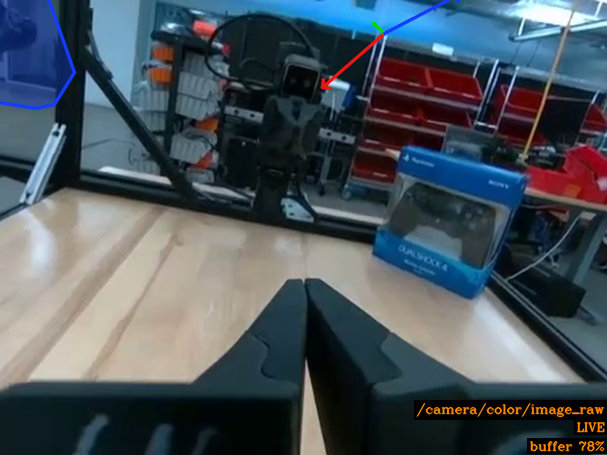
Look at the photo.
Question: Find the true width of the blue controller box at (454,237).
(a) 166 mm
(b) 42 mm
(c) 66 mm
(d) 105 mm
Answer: (a) 166 mm

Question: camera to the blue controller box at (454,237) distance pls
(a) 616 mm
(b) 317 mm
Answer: (a) 616 mm

